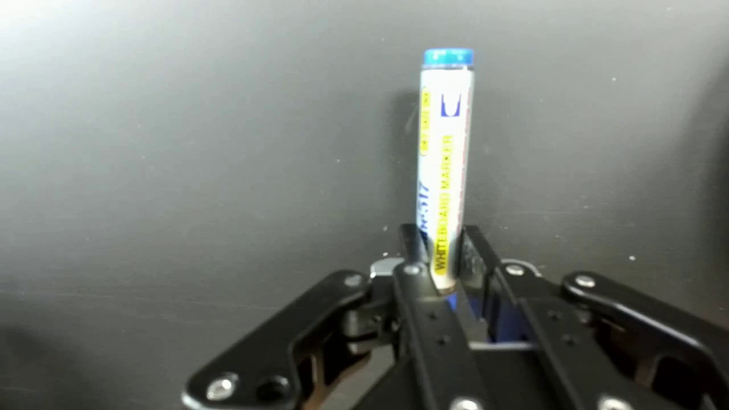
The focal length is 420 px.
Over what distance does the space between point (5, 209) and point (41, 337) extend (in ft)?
0.232

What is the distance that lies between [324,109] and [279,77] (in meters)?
0.025

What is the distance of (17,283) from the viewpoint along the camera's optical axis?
21.7cm

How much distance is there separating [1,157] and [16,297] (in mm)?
74

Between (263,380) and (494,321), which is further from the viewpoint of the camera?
(494,321)

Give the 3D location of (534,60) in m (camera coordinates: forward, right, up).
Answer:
(0.186, 0.074, 0.065)

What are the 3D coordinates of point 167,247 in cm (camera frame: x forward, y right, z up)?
(21.0, -10.0, -2.1)

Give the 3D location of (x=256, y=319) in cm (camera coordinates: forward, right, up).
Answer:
(21.9, -5.8, -5.9)

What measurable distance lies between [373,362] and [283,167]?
11.4 centimetres

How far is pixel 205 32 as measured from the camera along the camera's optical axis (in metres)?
0.186

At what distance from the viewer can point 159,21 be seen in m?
0.185

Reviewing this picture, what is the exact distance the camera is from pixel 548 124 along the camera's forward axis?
0.631 ft

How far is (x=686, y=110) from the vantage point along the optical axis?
0.623ft

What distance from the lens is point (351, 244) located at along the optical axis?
8.19 inches

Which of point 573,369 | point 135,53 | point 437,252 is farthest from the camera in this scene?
point 135,53

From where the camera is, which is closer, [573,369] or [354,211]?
[573,369]

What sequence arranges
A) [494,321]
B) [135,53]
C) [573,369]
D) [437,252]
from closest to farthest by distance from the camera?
1. [573,369]
2. [494,321]
3. [437,252]
4. [135,53]

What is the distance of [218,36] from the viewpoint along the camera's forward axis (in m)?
0.186

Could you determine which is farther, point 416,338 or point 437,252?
point 437,252

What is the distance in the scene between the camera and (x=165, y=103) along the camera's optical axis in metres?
0.193

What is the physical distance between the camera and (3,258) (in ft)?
0.701

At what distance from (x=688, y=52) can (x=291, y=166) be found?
185 mm

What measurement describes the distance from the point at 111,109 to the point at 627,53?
23.5 cm
